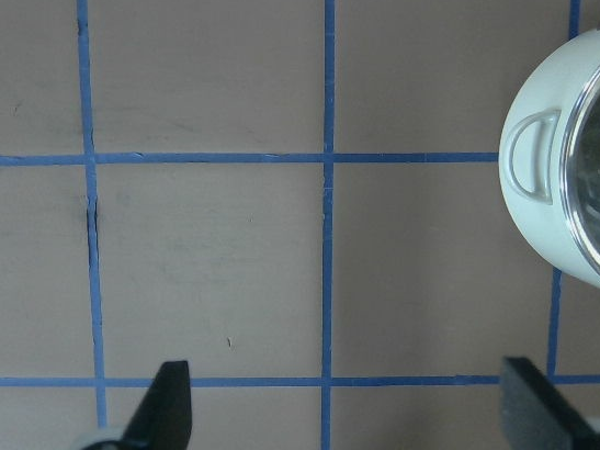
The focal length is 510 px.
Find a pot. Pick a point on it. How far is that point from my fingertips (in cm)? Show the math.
Where the fingertips would meet: pixel (340, 370), depth ~ 16.0 cm
Pot: pixel (575, 139), depth ~ 38.2 cm
Ahead = object depth - fingertip depth = 38.2 - 16.0 = 22.2 cm
Right of the fingertips ~ 19.3 cm
Down from the fingertips ~ -9.3 cm
Straight-line distance = sqrt(ahead**2 + right**2 + down**2) = sqrt(22.2**2 + 19.3**2 + (-9.3)**2) = 30.9 cm
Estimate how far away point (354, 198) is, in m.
0.520
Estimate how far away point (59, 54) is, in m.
0.501
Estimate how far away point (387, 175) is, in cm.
51.8
